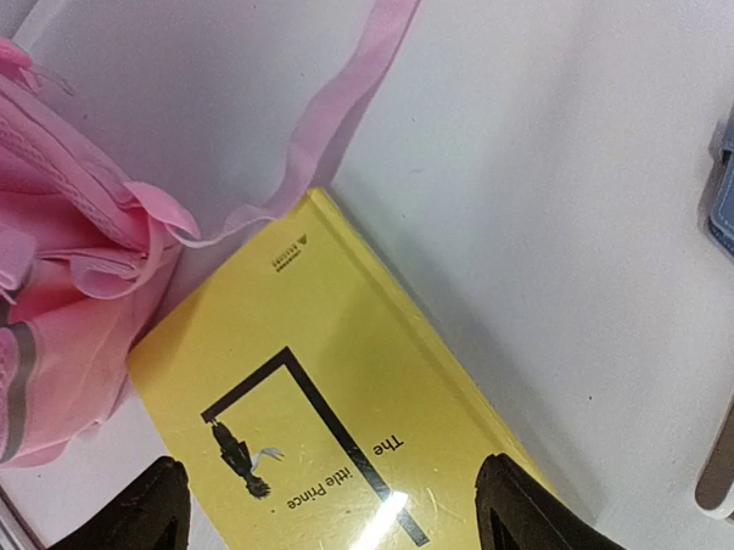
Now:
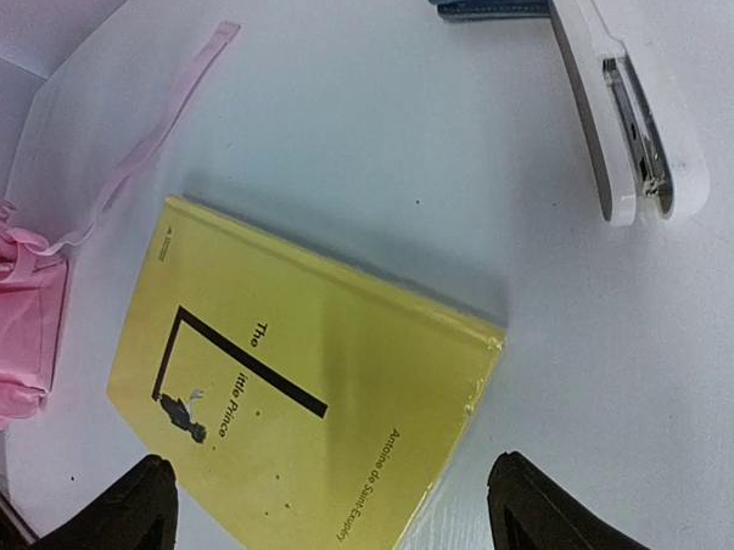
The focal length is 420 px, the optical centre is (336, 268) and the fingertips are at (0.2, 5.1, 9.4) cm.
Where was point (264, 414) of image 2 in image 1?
[356, 516]
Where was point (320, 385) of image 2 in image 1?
[432, 522]
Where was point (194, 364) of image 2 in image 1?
[283, 423]
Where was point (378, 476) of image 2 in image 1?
out of view
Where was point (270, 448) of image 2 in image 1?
[346, 545]
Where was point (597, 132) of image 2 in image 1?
out of view
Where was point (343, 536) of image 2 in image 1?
out of view
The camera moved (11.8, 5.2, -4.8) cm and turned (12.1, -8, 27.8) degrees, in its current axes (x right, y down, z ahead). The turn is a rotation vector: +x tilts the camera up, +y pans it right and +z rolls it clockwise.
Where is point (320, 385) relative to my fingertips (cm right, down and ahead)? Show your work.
Same point in image 1: (432, 522)
Lens distortion: too large to triangulate
Depth by eye ≈ 16.7 cm
Right of the camera ≈ -0.7 cm
Down from the camera ≈ 4.8 cm
From the fingertips = (right, down, depth) - fingertips = (-0.7, 4.8, 16.7) - (0.2, 5.1, 9.4) = (-0.9, -0.3, 7.3) cm
Between the fingers? no
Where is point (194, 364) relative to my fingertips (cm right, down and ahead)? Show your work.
Same point in image 1: (283, 423)
Lens distortion: small
Without the rotation = (283, 423) rotated by (-12.1, 8, -27.8) degrees = (448, 525)
Shift in x = 448 - 194 = 254 px
Pixels from centre = 448 - 336 = 112 px
Depth = (focal length · move right - pixels from centre · move ahead) / shift = (420 · 11.8 - 112 · (-4.8)) / 254 = (4956 - (-537.6)) / 254 = 5493.6 / 254 = 21.6 cm
Right of the camera ≈ -7.8 cm
Down from the camera ≈ 5.2 cm
From the fingertips = (right, down, depth) - fingertips = (-7.8, 5.2, 21.6) - (0.2, 5.1, 9.4) = (-8.0, 0.1, 12.2) cm
Between the fingers? no
